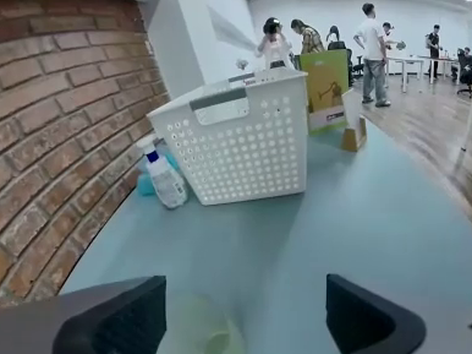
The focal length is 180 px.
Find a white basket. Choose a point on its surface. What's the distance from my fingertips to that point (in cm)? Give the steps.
Where the fingertips would meet: pixel (264, 275), depth ≈ 11.0 cm
White basket: pixel (239, 145), depth ≈ 28.6 cm
Forward = object depth − fingertip depth = 28.6 − 11.0 = 17.6 cm
Right of the fingertips ≈ -2.7 cm
Down from the fingertips ≈ -12.5 cm
Total distance = √(forward² + right² + down²) = √(17.6² + (-2.7)² + (-12.5)²) = 21.8 cm
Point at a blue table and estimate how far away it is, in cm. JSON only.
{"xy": [374, 210], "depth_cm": 27.8}
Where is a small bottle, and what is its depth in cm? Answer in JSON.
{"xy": [163, 179], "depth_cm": 35.5}
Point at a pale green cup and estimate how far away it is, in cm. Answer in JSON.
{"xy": [199, 341], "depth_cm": 18.4}
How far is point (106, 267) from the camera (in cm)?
30.4
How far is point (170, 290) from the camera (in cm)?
24.7
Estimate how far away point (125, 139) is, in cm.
53.0
